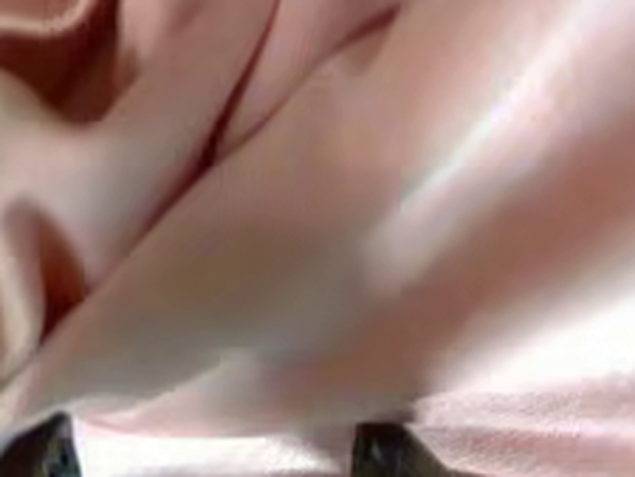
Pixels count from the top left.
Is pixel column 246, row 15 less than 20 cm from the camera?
yes
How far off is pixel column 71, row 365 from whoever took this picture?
around 10.1 cm
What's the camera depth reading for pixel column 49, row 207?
around 9.8 cm
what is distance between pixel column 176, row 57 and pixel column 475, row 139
around 3.3 cm
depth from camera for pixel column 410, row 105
around 9.6 cm
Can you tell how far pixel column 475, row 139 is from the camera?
around 9.9 cm
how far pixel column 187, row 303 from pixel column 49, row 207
around 1.8 cm
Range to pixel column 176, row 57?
around 9.6 cm
